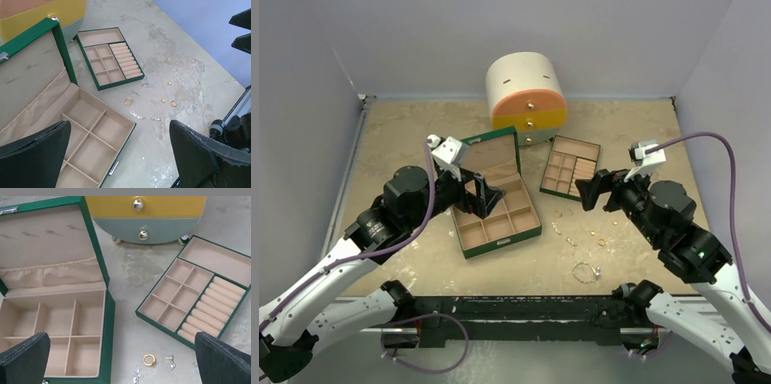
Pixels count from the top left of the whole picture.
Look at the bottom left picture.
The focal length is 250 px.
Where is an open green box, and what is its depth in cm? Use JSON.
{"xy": [108, 341], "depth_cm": 45.3}
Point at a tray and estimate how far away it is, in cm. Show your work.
Location: (220, 261)
Edges: (168, 268), (236, 310)
Size in the image = √((236 − 168)² + (310 − 268)²) = 80 px
True size ≈ 15.7 cm
Distance = focal length × true size ÷ size in the image = 250 × 15.7 ÷ 80 = 49.1 cm
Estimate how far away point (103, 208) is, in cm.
47.8
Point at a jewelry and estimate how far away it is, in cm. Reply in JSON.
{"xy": [149, 360], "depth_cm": 45.5}
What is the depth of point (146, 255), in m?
0.559
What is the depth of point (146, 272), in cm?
54.0
